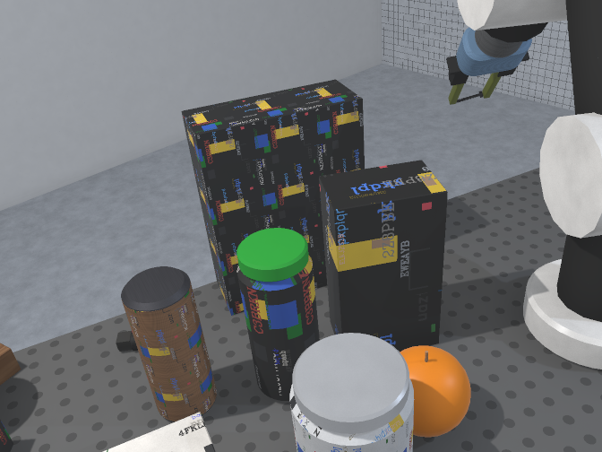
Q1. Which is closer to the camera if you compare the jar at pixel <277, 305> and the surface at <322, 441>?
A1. The closer one is the surface at <322, 441>.

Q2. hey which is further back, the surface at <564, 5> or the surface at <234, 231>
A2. My answer is the surface at <234, 231>.

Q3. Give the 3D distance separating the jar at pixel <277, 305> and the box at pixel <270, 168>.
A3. Around 152 mm, point to point.

